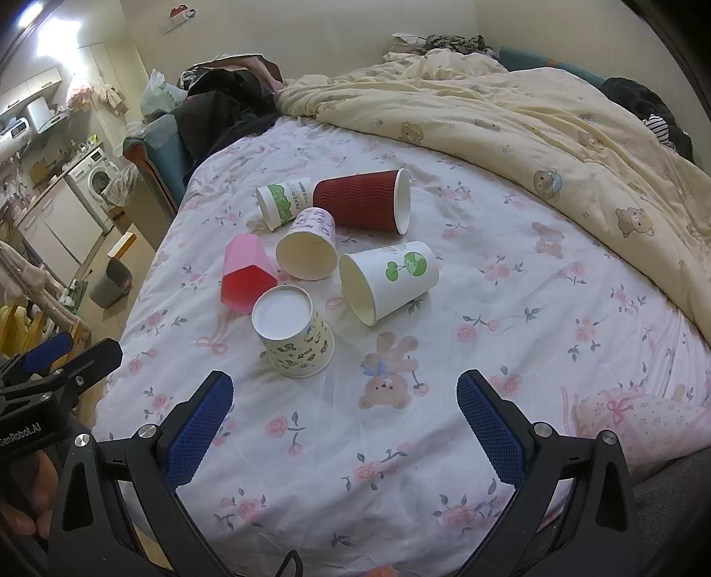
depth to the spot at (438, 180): 0.39 metres.
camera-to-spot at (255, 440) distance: 0.21 metres.
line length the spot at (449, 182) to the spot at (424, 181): 0.04 metres.
